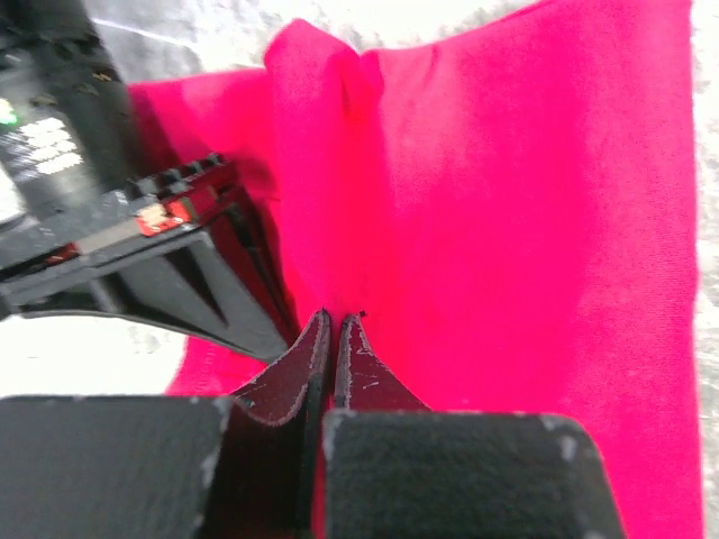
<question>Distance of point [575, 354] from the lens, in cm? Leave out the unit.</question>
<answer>18.0</answer>
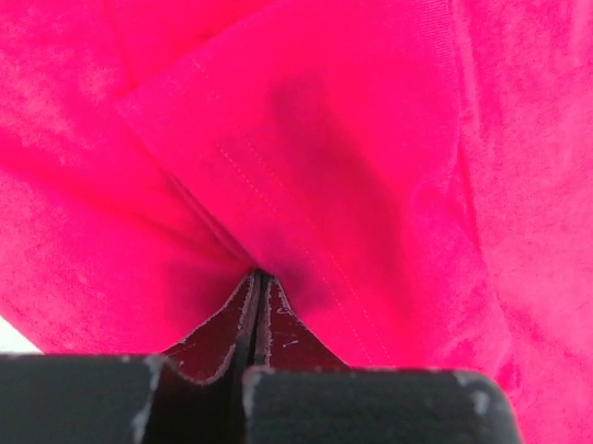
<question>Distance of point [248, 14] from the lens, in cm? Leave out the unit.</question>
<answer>12.4</answer>
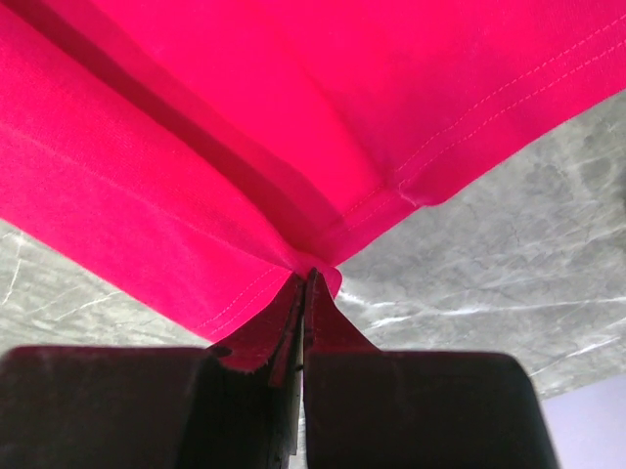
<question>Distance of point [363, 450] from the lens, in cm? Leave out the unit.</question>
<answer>2.9</answer>
